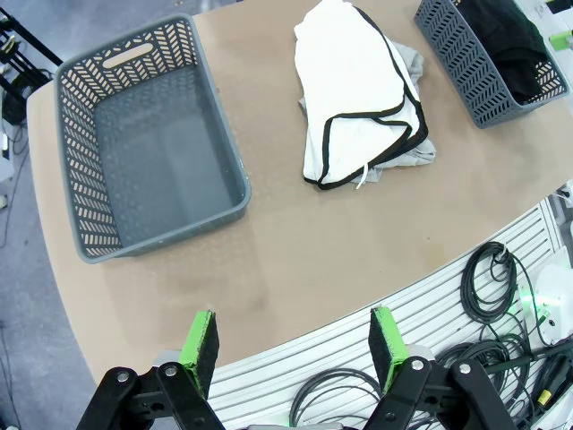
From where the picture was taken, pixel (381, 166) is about 0.475 meters away.
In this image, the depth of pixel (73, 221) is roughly 0.332 meters.
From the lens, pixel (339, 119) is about 0.463 meters away.
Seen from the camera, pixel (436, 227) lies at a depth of 0.494 meters.
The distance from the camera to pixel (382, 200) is 0.493 meters.
